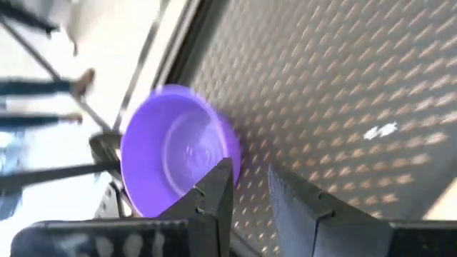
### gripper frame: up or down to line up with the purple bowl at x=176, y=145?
down

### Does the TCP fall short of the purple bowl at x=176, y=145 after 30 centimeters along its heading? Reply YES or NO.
NO.

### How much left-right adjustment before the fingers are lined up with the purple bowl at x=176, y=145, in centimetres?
left 6.9

